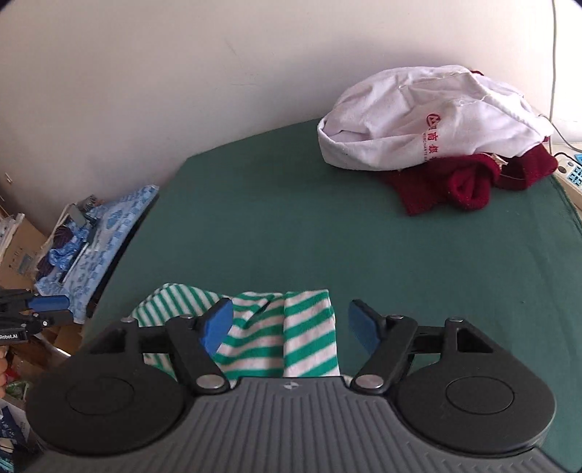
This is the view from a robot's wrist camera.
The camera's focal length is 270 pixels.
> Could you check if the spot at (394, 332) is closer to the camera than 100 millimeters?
yes
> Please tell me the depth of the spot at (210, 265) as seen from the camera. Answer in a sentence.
It's about 371 millimeters away.
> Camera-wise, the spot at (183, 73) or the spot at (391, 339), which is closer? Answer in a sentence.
That would be the spot at (391, 339).
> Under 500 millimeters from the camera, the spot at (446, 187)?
yes
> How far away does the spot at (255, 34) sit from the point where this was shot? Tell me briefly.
Estimated at 396 millimeters.
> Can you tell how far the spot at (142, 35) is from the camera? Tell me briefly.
About 384 millimeters from the camera.
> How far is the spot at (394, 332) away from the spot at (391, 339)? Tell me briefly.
About 5 millimeters, straight-line.
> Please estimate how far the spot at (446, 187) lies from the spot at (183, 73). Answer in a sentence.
It's about 543 millimeters.
